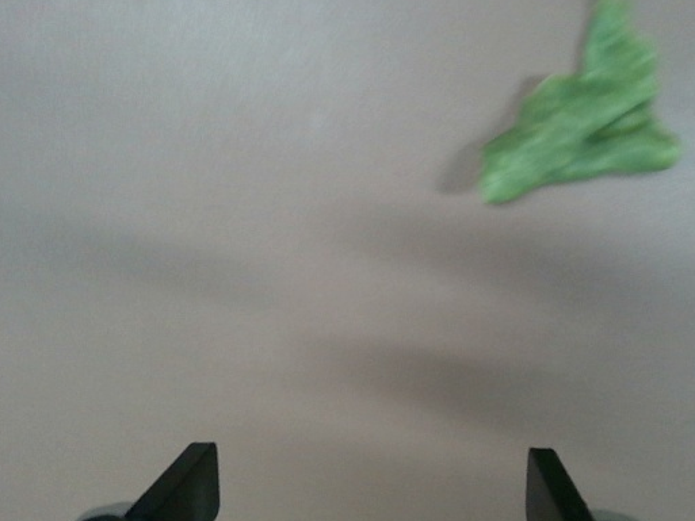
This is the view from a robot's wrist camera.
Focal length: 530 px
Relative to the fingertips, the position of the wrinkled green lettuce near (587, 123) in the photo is higher.
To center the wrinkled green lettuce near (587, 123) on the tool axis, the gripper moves 4.3 in to the right and 5.3 in up.
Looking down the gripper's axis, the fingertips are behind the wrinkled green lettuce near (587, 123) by 5.2 in.
